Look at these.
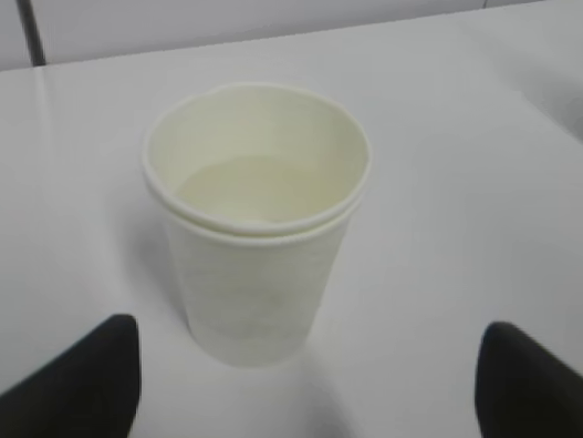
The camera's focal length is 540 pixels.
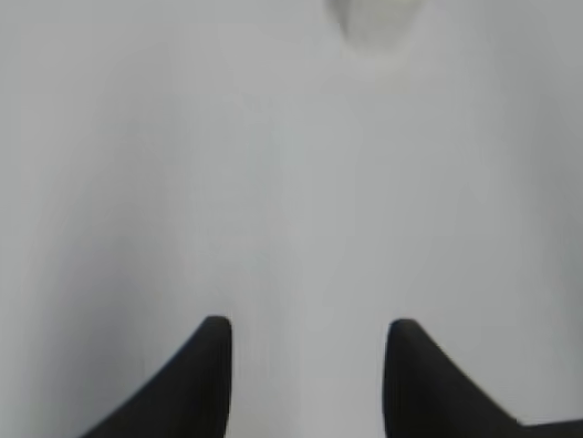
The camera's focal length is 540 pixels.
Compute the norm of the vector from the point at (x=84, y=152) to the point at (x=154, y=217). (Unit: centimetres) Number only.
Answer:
7.6
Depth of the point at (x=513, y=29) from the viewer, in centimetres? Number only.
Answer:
49.5
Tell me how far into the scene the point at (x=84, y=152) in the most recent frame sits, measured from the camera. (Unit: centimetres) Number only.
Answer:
41.2
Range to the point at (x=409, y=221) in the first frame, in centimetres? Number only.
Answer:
26.9
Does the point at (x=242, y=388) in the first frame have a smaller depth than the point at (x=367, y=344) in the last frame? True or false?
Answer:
True
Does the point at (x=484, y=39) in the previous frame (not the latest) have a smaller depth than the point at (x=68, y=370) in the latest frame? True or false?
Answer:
False
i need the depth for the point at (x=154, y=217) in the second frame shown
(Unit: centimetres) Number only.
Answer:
39.6
